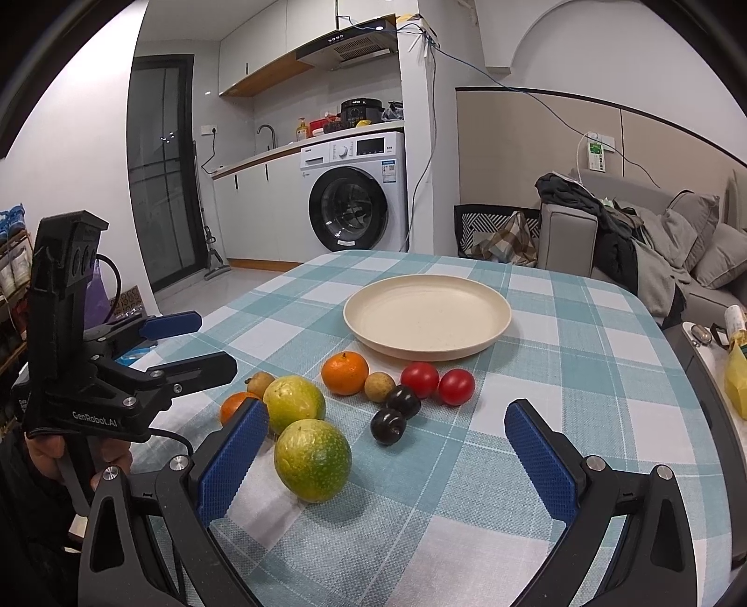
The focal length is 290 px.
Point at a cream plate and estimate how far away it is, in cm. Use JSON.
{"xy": [419, 317], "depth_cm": 35.1}
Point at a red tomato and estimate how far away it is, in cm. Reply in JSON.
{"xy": [421, 376], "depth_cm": 22.2}
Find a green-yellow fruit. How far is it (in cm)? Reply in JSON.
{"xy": [312, 452], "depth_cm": 13.9}
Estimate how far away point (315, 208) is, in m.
1.43
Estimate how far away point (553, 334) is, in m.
0.30
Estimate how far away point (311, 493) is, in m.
0.13
